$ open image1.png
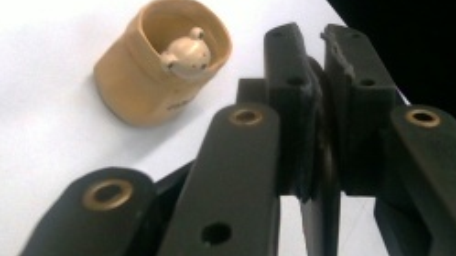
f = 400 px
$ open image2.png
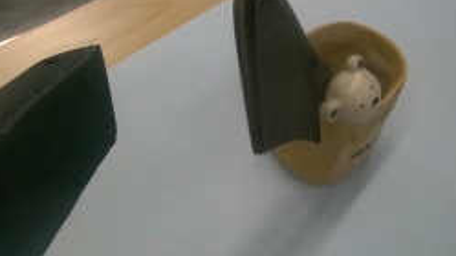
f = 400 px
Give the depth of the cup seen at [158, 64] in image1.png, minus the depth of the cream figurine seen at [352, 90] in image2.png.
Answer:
7.0 cm
